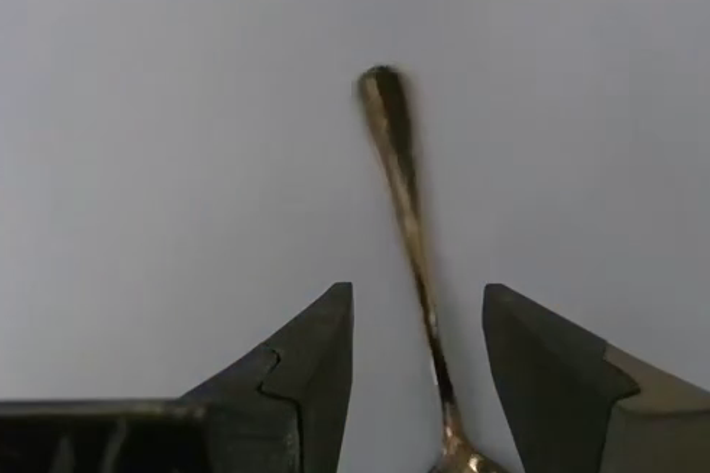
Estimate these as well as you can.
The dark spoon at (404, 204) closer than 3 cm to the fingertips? No
